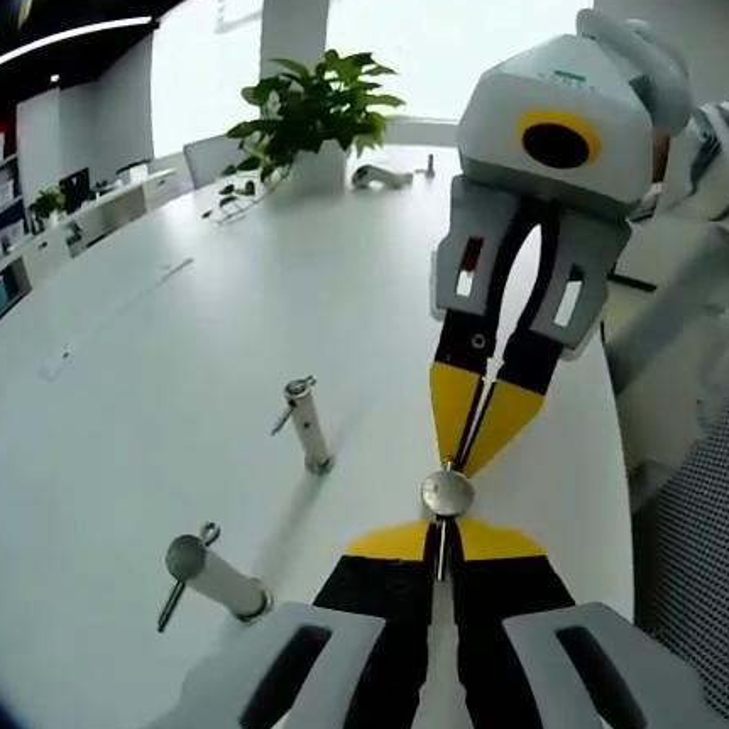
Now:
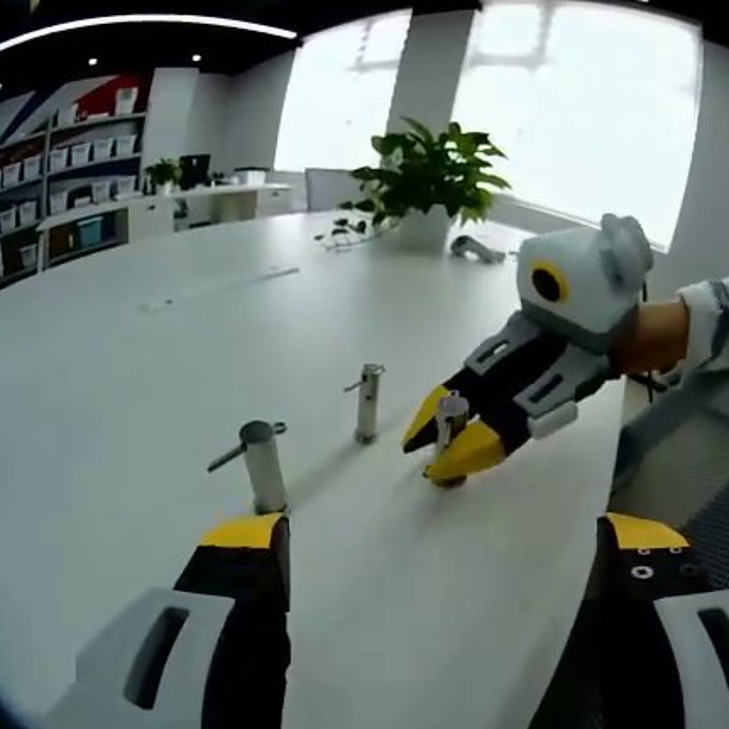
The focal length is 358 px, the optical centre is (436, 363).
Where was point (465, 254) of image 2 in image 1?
[370, 185]
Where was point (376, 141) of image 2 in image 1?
[248, 92]
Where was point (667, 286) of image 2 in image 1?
hidden
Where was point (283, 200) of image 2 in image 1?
[170, 185]
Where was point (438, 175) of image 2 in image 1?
[323, 108]
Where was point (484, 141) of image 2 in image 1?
[367, 61]
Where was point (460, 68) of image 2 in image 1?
[328, 1]
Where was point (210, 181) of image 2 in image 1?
[94, 194]
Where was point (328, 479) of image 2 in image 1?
[298, 537]
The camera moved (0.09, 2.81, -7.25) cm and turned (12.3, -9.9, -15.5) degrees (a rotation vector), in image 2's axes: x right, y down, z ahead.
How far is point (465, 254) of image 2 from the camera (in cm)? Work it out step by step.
Match in image 1: (370, 185)
Lens distortion: too large to triangulate
Depth by eye ≈ 94.6 cm
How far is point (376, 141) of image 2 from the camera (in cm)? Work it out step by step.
Match in image 1: (248, 92)
Lens distortion: too large to triangulate
Depth by eye ≈ 81.9 cm
